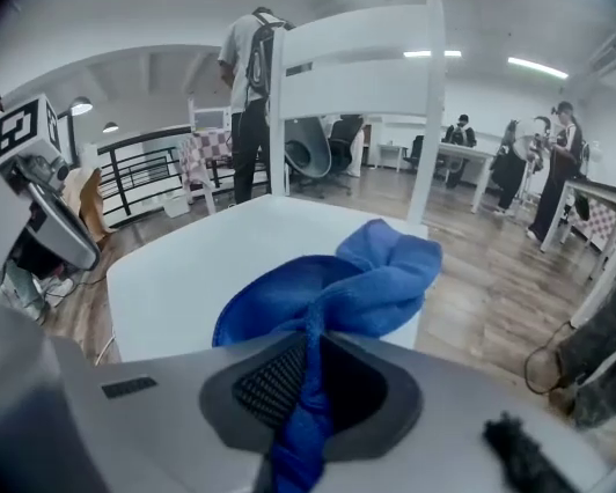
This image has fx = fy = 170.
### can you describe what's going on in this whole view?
a gripper is holding a twisted piece of blue fabric over a white chair. behind it is a bright room with a wood-look floor, desks and a black railing. several people are standing or sitting in the background.

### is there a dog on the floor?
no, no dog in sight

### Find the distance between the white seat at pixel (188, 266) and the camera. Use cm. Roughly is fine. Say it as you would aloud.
twenty centimetres

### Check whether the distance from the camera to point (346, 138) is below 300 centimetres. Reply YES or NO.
YES

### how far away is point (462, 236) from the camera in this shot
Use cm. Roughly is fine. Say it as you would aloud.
one hundred twelve centimetres

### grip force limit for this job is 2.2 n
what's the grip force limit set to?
the grip force limit is set to 2.2 n.

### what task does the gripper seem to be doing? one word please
wiping

